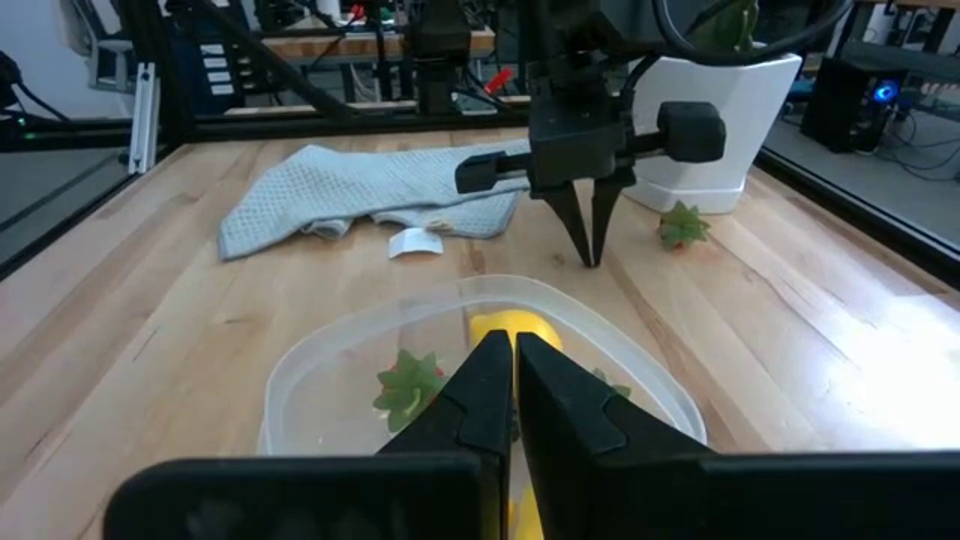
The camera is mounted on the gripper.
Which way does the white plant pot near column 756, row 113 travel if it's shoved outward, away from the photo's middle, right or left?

right

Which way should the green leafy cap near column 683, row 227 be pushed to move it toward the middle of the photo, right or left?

left

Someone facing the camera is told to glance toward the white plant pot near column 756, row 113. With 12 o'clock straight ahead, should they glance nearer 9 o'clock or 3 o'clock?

9 o'clock

